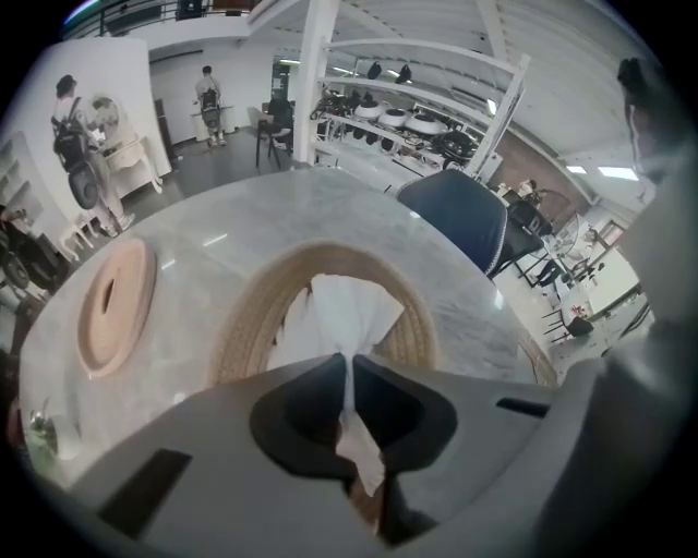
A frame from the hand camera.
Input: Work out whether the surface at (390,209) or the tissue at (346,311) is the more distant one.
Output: The surface at (390,209)
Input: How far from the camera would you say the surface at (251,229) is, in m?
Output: About 0.247 m
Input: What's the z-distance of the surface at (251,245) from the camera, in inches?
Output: About 8.9 in
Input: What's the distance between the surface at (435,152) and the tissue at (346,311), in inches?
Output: About 58.8 in
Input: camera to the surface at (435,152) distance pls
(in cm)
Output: About 100.4 cm
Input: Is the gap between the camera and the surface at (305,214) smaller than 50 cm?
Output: Yes
